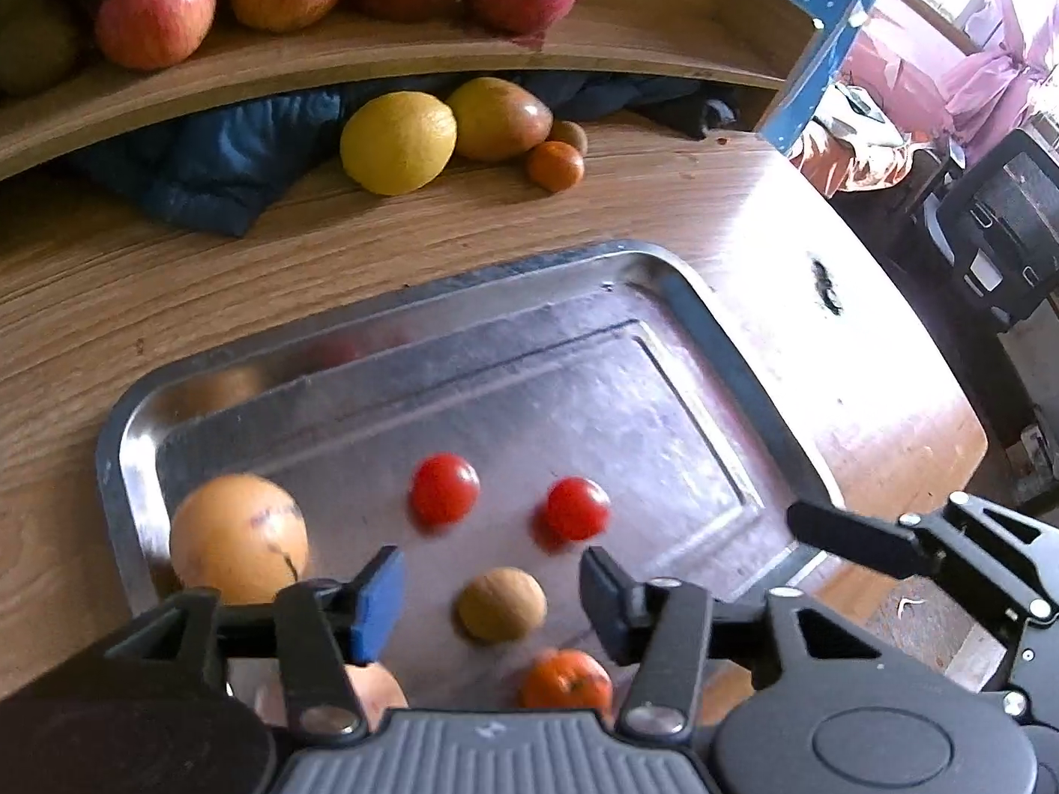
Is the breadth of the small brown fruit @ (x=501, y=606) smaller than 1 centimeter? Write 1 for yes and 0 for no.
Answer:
0
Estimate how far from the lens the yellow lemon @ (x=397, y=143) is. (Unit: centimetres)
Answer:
24.2
